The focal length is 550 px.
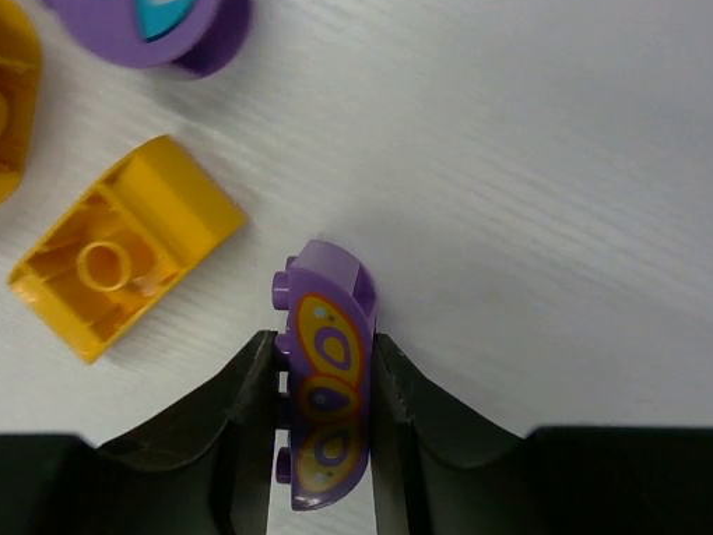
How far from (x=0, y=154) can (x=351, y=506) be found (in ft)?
0.477

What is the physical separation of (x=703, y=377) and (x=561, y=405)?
0.131 feet

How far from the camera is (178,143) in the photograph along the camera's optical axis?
0.148 metres

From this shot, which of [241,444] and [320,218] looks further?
[320,218]

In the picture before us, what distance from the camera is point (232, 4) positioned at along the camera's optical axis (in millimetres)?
129

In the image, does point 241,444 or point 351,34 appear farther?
point 351,34

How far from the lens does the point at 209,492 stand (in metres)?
0.063

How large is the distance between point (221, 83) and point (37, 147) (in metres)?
0.056

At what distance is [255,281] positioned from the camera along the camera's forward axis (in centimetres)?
15.7

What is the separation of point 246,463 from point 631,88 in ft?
0.424

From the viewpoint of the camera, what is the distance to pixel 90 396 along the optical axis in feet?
0.543

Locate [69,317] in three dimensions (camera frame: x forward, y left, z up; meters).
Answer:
(0.137, 0.074, -0.013)

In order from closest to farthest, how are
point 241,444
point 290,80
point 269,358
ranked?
point 241,444 → point 269,358 → point 290,80

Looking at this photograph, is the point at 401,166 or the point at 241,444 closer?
the point at 241,444

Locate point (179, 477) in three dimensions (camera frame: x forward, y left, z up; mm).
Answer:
(52, 17, -20)

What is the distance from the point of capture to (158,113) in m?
0.146

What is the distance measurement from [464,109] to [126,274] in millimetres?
96

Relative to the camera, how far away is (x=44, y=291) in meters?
0.136

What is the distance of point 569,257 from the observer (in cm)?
15.4

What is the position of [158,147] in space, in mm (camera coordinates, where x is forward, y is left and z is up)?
(137, 50, 31)

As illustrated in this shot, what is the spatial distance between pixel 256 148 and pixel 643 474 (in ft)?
0.430

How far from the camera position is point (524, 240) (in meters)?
0.153

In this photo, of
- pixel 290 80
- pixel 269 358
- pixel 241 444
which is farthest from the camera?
pixel 290 80
